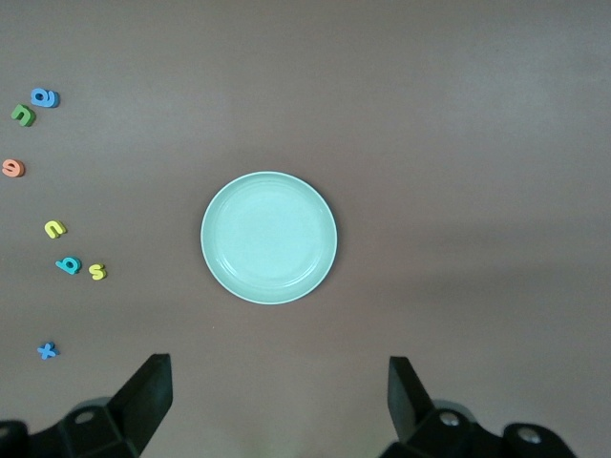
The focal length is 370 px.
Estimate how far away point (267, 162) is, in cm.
54.1
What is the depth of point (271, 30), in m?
0.51
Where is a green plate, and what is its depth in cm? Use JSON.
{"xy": [269, 239], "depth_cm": 55.8}
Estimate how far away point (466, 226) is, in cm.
55.5
